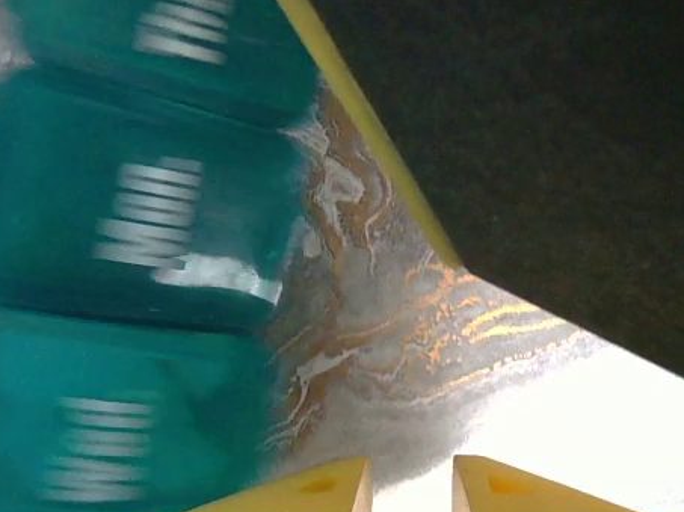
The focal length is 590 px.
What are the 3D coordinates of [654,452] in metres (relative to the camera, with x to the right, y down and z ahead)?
(0.065, 0.041, 0.116)

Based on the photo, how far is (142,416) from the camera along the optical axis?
0.10 meters

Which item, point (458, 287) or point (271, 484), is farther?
point (458, 287)

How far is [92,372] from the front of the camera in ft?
0.33

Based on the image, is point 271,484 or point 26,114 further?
point 26,114

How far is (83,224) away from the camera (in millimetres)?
102

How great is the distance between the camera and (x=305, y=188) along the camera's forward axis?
0.347 feet

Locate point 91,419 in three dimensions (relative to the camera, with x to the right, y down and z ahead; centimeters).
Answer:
(-4.1, 2.7, 10.2)

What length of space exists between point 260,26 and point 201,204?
0.03 metres

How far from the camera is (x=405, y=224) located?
0.11 meters

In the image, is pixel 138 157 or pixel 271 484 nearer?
pixel 271 484

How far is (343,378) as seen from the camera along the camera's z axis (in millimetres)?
109

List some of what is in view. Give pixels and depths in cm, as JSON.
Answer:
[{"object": "teal pill box", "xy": [112, 218], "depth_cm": 10.2}]

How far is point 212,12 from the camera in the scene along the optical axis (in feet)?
0.33

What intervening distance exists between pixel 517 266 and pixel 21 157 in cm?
8.5

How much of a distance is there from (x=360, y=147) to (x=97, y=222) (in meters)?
0.05

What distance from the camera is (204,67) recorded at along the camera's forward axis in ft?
0.33
